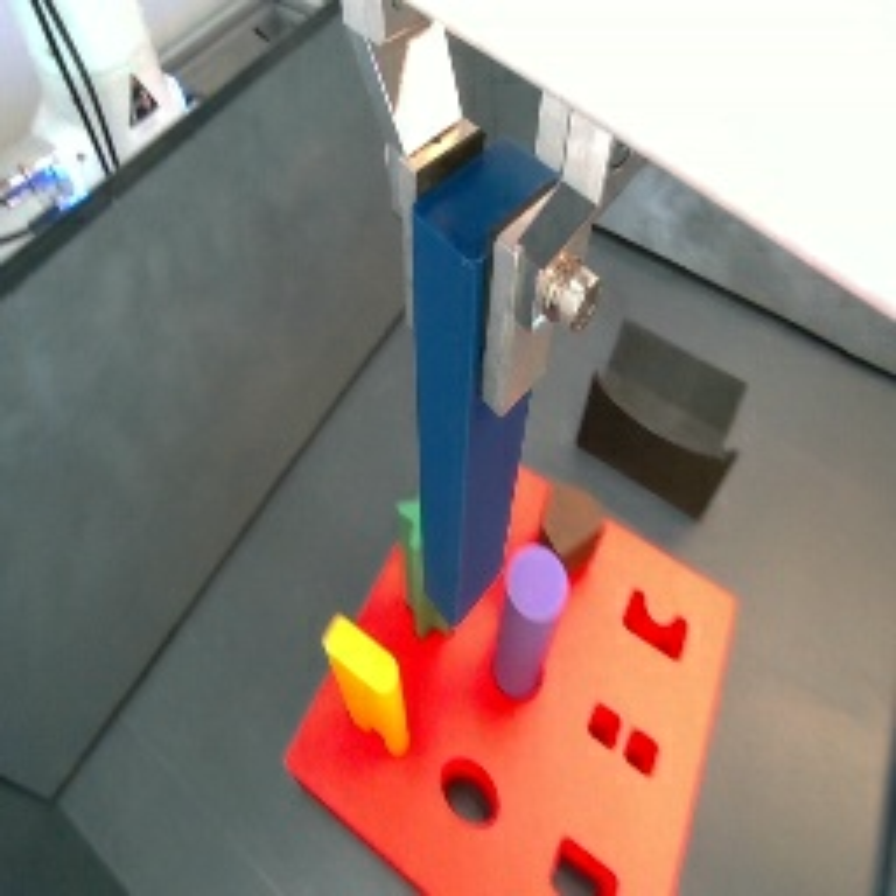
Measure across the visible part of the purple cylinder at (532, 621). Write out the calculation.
Actual span: about 2.8 cm
Opposite edges: (503, 618), (555, 625)
Apparent span = sqrt((555 - 503)^2 + (625 - 618)^2) = 52 px
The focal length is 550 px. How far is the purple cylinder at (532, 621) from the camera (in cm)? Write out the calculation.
Distance from the camera = focal length * actual span / apparent span = 550 * 2.8 / 52 = 29.6 cm
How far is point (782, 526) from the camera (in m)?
0.473
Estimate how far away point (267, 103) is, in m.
0.488
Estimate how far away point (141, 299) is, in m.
0.418
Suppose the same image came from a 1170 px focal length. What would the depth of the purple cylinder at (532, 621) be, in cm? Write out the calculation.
Distance from the camera = focal length * actual span / apparent span = 1170 * 2.8 / 52 = 63.0 cm
